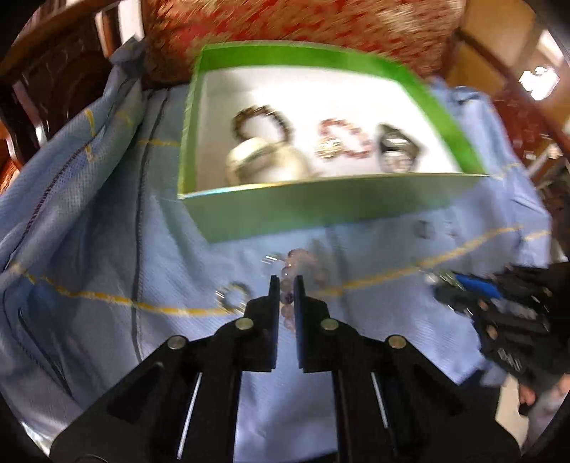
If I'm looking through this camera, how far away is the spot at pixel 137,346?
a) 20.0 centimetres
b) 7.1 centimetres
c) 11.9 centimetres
c)

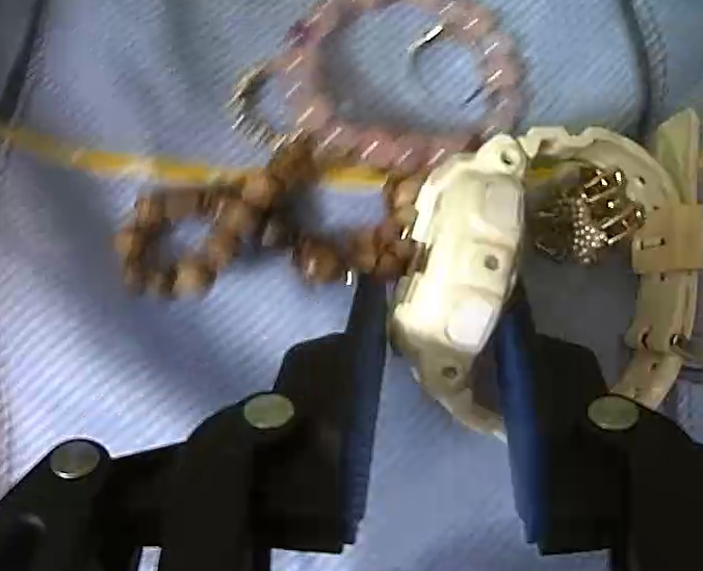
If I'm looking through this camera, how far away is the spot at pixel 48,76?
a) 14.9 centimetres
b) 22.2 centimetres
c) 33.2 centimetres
a)

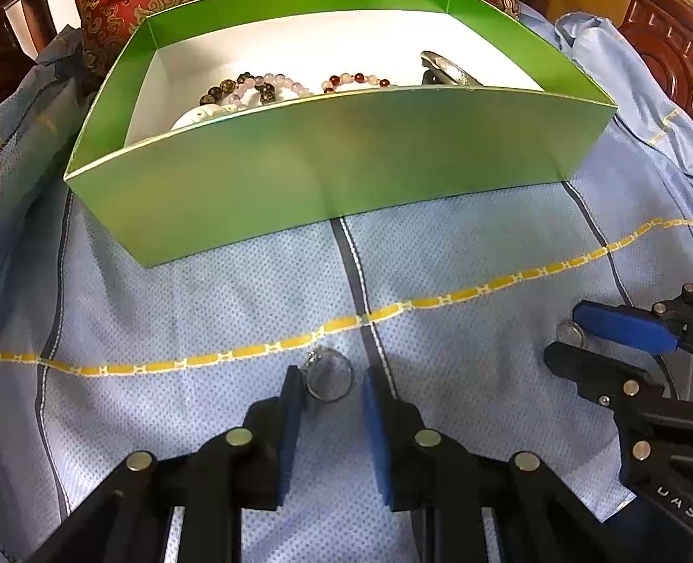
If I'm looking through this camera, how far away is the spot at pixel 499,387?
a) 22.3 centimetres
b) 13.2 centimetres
b)

